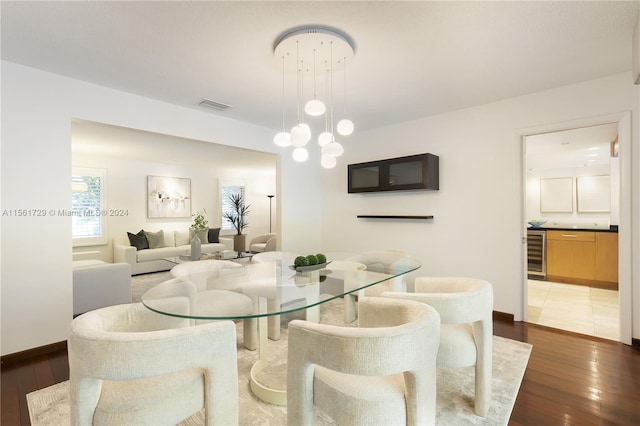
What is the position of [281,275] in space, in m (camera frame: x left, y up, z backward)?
(0.31, -0.50, -2.35)

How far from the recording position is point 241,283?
221 centimetres

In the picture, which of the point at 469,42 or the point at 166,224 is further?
the point at 166,224

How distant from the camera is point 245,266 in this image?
9.28 ft

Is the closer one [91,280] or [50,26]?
[50,26]

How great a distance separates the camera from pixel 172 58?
2375mm

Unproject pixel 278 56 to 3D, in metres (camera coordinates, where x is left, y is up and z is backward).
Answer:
(0.32, 1.20, -2.26)

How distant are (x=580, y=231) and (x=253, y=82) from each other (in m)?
5.33

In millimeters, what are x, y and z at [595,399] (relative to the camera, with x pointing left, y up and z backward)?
(-1802, -1220, -1924)

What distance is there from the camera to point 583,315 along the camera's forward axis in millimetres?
3406

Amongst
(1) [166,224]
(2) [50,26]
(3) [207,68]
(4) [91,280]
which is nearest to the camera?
(2) [50,26]

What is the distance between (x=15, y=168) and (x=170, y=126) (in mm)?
1388

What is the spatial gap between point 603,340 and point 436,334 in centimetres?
274

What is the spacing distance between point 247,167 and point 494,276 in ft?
20.5

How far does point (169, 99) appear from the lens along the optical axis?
3252 millimetres

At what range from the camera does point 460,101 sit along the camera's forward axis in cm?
339

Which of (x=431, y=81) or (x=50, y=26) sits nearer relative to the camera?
(x=50, y=26)

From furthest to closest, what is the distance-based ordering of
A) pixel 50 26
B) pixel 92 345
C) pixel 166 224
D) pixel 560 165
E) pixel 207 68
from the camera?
pixel 166 224, pixel 560 165, pixel 207 68, pixel 50 26, pixel 92 345

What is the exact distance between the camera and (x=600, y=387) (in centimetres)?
205

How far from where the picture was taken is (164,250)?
241 inches

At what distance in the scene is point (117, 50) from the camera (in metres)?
2.26

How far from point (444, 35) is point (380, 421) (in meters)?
2.35

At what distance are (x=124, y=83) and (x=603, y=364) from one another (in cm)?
486
